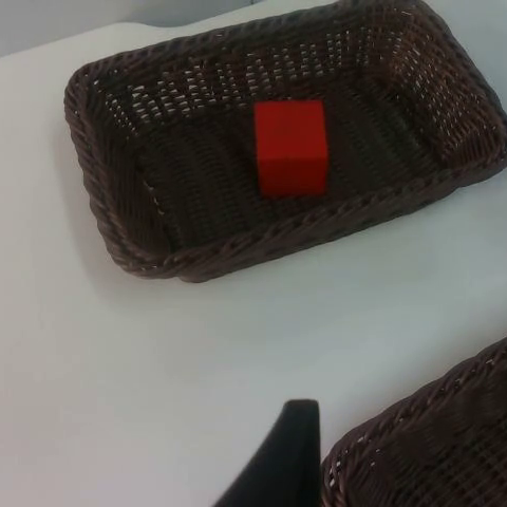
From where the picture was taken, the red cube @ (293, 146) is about 44.8 centimetres away.
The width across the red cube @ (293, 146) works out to 5.0 centimetres.
